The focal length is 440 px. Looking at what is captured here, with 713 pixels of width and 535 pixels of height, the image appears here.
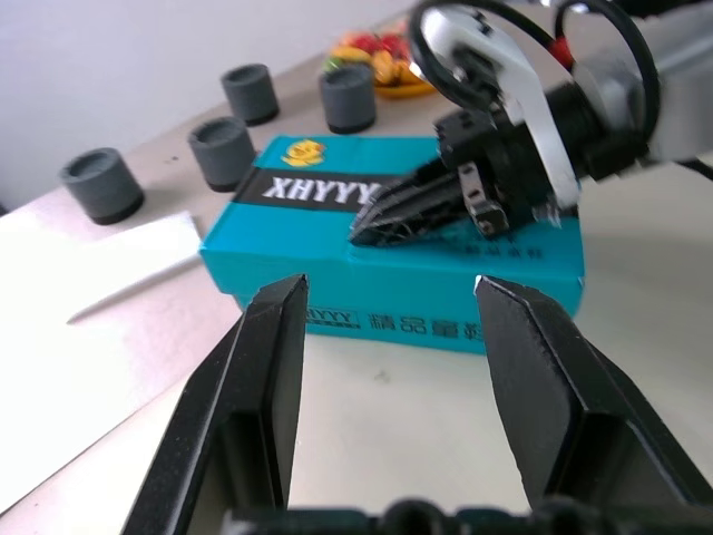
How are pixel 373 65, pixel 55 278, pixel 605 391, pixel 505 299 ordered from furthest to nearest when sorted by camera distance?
1. pixel 373 65
2. pixel 55 278
3. pixel 505 299
4. pixel 605 391

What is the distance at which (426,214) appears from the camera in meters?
0.232

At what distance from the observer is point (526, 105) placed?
191 mm

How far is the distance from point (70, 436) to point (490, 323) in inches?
12.94

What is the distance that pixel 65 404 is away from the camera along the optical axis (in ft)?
1.065

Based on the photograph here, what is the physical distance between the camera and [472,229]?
0.248 meters

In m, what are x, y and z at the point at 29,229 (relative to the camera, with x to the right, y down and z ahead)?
(-0.381, -0.047, 0.505)

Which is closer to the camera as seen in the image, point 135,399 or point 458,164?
point 458,164

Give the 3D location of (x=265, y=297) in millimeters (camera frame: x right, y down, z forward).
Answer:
(-17, 5, 82)

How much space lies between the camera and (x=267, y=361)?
6.5cm

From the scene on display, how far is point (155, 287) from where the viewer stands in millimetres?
401

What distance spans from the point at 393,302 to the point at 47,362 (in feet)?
0.975

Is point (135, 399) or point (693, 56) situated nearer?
point (693, 56)

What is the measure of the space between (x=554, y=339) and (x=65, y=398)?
373mm

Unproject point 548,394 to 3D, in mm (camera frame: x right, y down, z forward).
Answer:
(30, 19, 67)

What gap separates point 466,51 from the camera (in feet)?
0.602

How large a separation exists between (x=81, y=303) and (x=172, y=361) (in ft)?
0.418

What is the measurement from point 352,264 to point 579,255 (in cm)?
12.1

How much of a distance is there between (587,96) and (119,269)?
1.327ft

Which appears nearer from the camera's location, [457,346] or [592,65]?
[592,65]

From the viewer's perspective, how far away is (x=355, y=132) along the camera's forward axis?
517 mm

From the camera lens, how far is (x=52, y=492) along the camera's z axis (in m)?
0.278

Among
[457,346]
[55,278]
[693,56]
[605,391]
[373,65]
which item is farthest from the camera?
[373,65]
